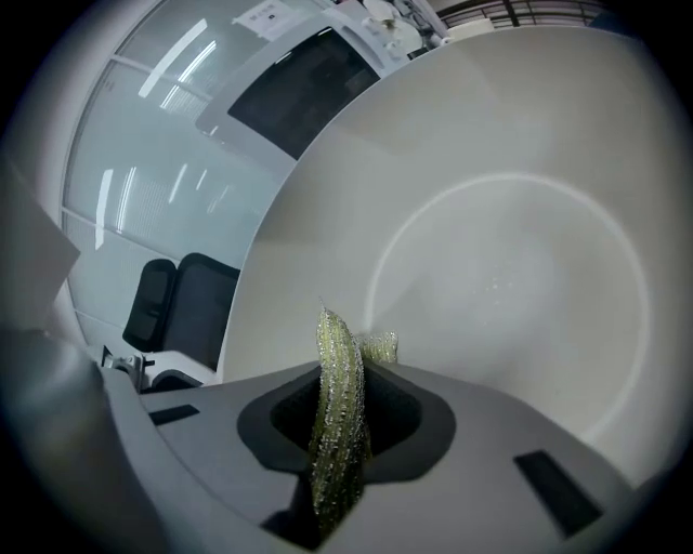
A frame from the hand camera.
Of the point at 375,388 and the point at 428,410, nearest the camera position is the point at 428,410.
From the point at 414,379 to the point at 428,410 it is 2.3 centimetres.
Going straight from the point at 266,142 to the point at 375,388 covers 34.5 centimetres.
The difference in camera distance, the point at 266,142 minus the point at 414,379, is 13.7 centimetres.
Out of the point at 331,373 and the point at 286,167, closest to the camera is the point at 331,373.
